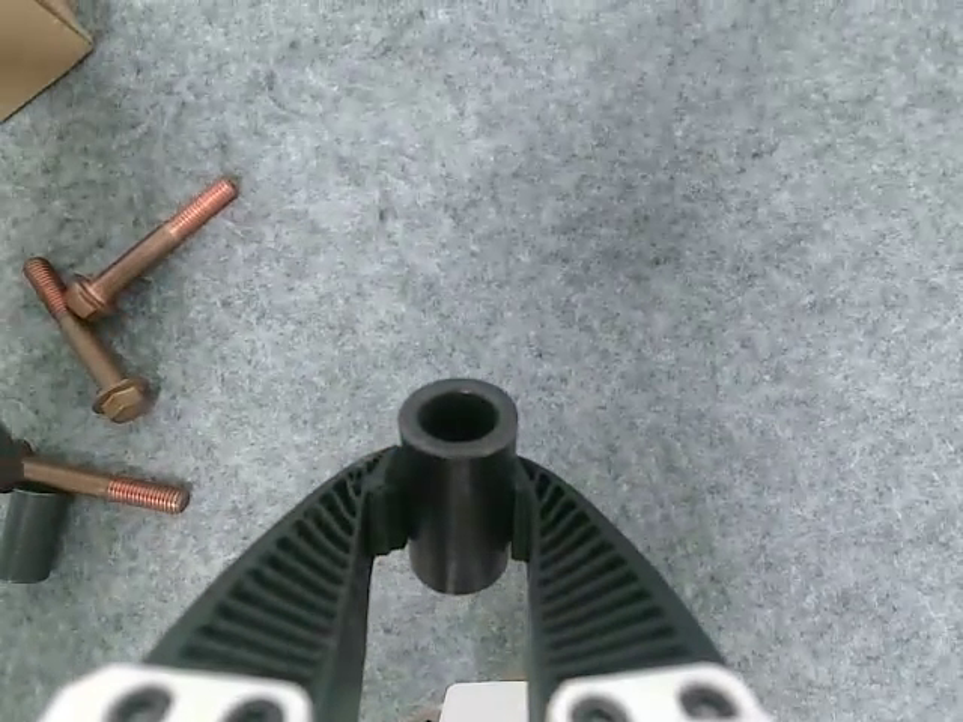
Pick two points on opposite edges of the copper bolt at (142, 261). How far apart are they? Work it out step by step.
Real size ≈ 7.3 cm
Opposite edges: (72, 309), (235, 198)
Apparent size = √((235 − 72)² + (309 − 198)²) = 197 px
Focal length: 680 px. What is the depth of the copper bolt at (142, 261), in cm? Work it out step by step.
Distance = focal length × real size / apparent size = 680 × 7.3 / 197 = 25.2 cm
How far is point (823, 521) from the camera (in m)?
0.25
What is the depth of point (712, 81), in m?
0.27
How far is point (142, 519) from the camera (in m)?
0.26
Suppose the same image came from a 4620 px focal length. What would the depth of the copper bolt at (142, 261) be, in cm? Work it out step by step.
Distance = focal length × real size / apparent size = 4620 × 7.3 / 197 = 171.2 cm
